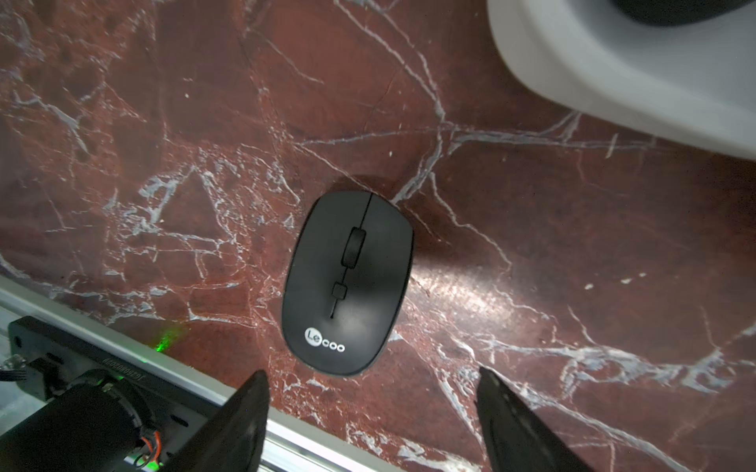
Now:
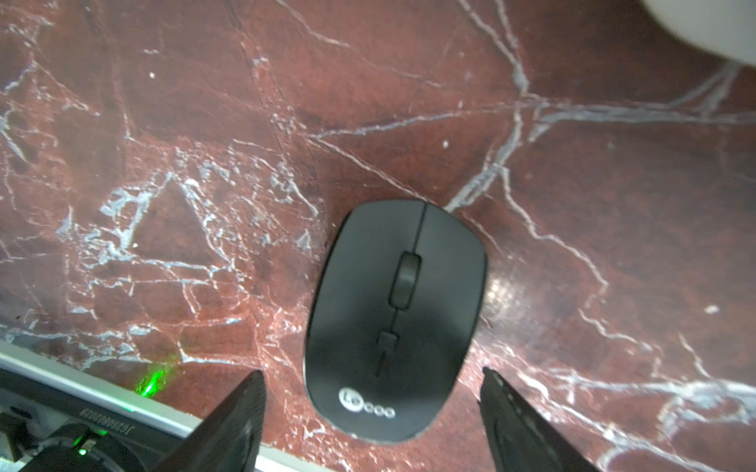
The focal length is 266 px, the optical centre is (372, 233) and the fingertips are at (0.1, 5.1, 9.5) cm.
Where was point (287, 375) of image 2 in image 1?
[272, 333]
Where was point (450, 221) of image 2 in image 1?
[389, 208]
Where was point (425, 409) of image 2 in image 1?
[368, 348]
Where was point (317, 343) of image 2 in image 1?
[291, 294]
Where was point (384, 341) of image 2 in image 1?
[337, 290]
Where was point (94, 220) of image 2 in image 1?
[132, 200]
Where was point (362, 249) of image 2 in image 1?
[325, 224]
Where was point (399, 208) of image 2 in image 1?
[352, 196]
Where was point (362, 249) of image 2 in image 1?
[325, 225]
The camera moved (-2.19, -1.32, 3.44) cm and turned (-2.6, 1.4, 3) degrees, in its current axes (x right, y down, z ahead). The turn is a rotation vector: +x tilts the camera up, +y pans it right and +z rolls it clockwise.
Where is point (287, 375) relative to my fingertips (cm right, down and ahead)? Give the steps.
In image 1: (272, 333)
Lens distortion: small
Corrected for the turn = (272, 333) rotated by (2.6, -1.4, -3) degrees = (271, 325)
Disparity in y = 325 - 375 = -50 px
Pixels from centre = 325 - 233 = 92 px
Depth = (focal length * move down - pixels from centre * move ahead) / disparity = (266 * (-1.32) - 92 * 3.44) / (-50) = (-351.12 - 316.48) / (-50) = -667.6 / (-50) = 13.4 cm
Right of the camera: about -4.3 cm
Down from the camera: about 6.6 cm
From the fingertips = (right, down, depth) - fingertips = (-4.3, 6.6, 13.4) - (0.1, 5.1, 9.5) = (-4.4, 1.5, 3.9) cm
Between the fingers? no
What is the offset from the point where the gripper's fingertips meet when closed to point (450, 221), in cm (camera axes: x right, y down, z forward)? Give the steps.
In image 1: (389, 208)
Lens distortion: small
Corrected for the turn = (389, 208) rotated by (2.6, -1.4, -3) degrees = (381, 195)
Disparity in x = 381 - 450 = -69 px
Pixels from centre = 381 - 372 = 9 px
Depth = (focal length * move right - pixels from centre * move ahead) / disparity = (266 * (-2.19) - 9 * 3.44) / (-69) = (-582.54 - 30.96) / (-69) = -613.5 / (-69) = 8.9 cm
Right of the camera = (x - centre x) * depth / focal length = (450 - 372) * 8.9 / 266 = 2.6 cm
Down from the camera = (y - centre y) * depth / focal length = (221 - 233) * 8.9 / 266 = -0.4 cm
From the fingertips = (right, down, depth) - fingertips = (2.6, -0.4, 8.9) - (0.1, 5.1, 9.5) = (2.5, -5.5, -0.6) cm
Between the fingers? no
